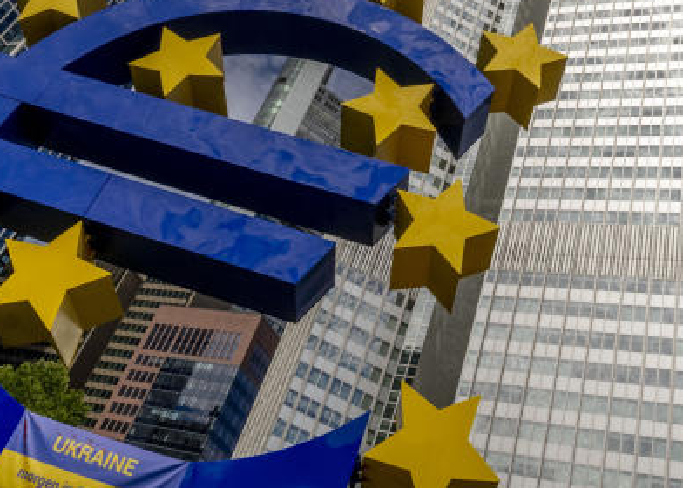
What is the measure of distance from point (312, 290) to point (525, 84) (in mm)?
4029

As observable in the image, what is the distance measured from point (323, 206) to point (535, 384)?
171 feet

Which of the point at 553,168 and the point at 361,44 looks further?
the point at 553,168

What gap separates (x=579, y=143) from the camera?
69989 mm

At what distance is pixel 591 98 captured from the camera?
237ft

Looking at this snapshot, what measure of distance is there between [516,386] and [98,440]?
174ft

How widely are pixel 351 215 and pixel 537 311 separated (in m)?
54.9

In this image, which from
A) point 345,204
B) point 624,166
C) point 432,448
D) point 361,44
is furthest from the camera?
point 624,166

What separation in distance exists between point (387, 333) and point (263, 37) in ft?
200

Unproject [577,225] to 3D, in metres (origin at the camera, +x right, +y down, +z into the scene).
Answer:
(20.08, -1.63, 64.89)

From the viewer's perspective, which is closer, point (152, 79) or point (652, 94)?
point (152, 79)

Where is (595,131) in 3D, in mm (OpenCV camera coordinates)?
(23595, -10441, 69892)

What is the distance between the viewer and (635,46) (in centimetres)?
7417

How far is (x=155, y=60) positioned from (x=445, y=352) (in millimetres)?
57603

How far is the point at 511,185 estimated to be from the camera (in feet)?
230

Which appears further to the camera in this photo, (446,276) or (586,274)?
(586,274)

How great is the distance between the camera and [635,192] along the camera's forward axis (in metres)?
65.0

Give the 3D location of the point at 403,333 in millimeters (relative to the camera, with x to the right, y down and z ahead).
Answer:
(5806, 7843, 71999)

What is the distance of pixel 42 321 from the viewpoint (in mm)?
8001

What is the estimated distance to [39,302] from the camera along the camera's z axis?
26.4 feet

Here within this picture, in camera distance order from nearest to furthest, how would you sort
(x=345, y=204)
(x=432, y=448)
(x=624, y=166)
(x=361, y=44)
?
1. (x=432, y=448)
2. (x=345, y=204)
3. (x=361, y=44)
4. (x=624, y=166)

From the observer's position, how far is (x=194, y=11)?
35.7ft

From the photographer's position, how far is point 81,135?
1015 centimetres
